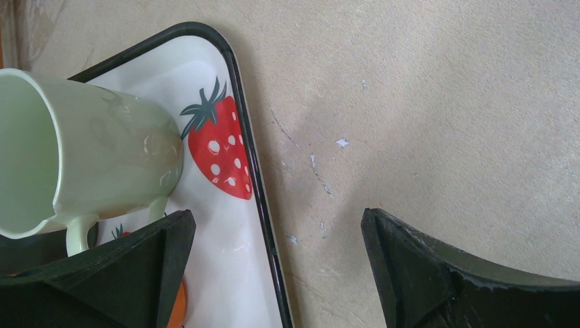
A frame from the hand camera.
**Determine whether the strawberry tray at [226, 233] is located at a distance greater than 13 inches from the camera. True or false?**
false

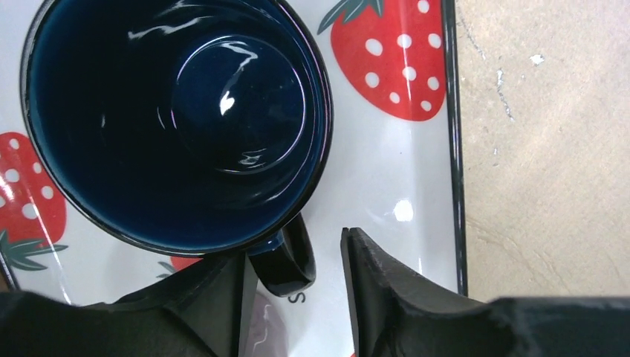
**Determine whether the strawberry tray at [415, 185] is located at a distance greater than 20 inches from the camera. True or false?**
false

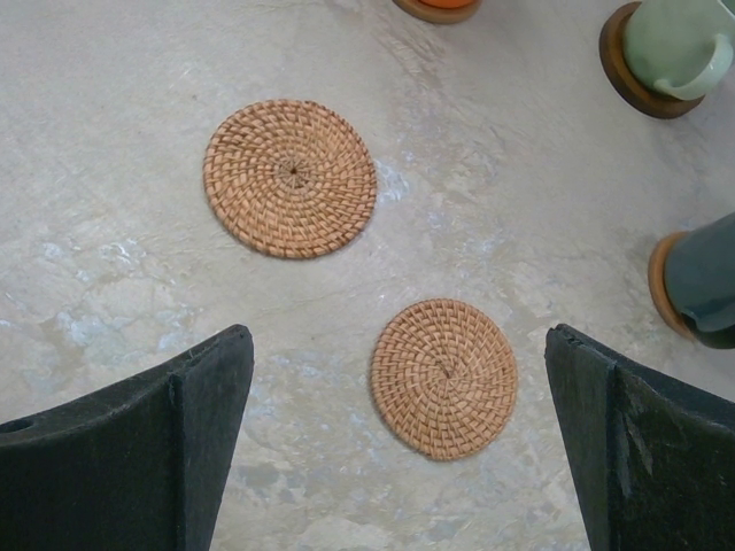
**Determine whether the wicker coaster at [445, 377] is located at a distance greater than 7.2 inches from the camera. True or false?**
true

